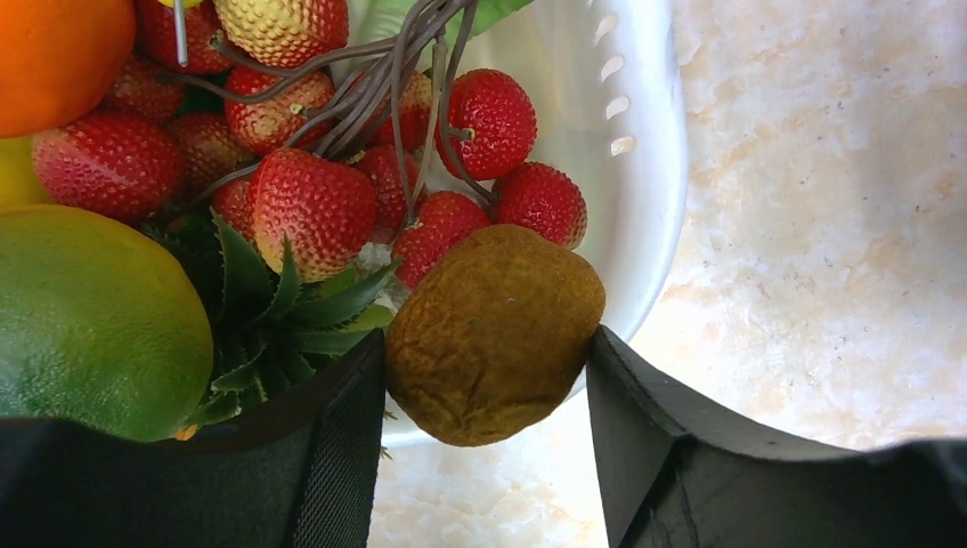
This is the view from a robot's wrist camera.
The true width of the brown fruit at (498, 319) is 4.9 centimetres.
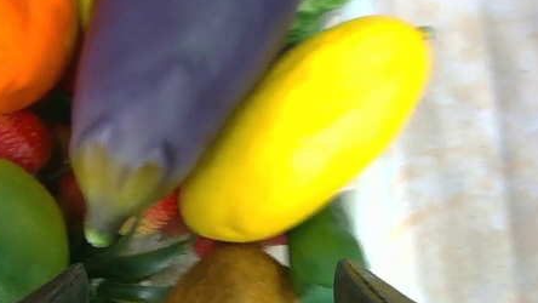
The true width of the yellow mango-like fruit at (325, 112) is 5.2 centimetres.
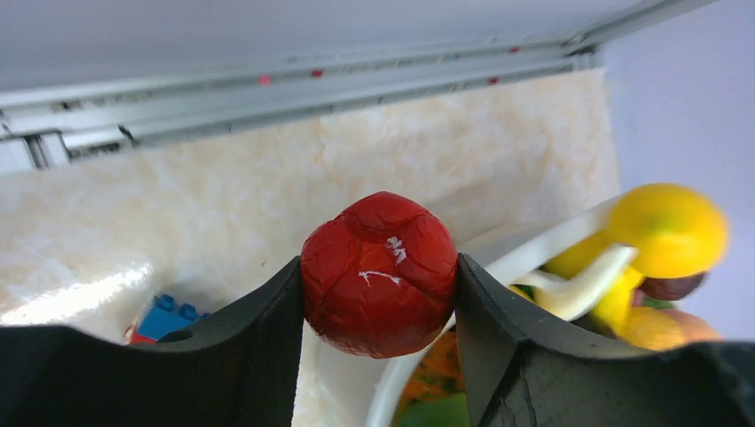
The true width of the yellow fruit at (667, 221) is 6.7 centimetres.
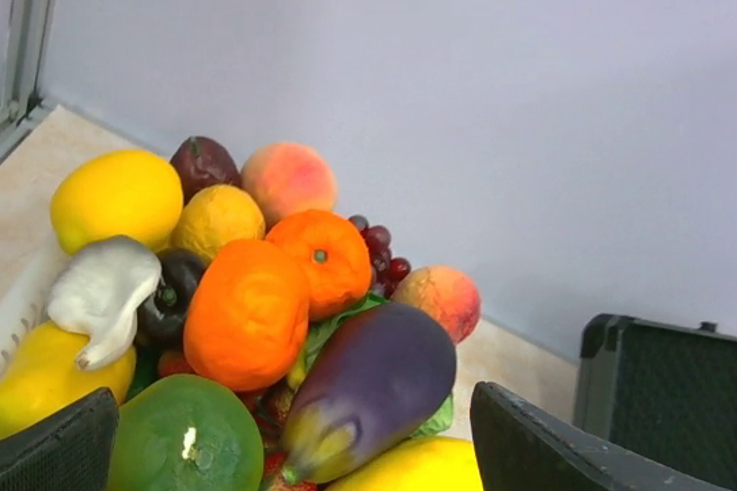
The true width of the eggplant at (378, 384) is 6.1 centimetres.
